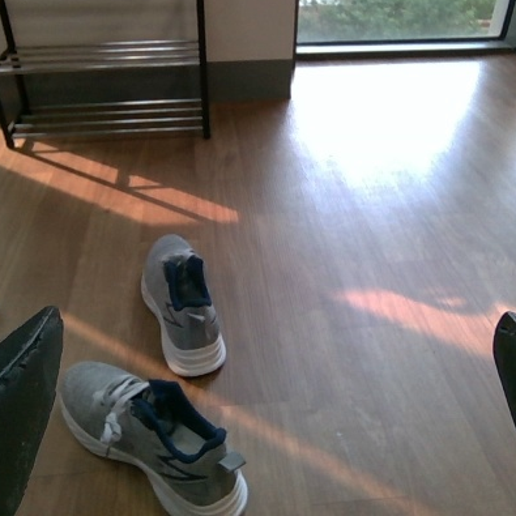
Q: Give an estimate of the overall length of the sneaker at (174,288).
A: 197 mm
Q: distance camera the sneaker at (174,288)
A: 663 mm
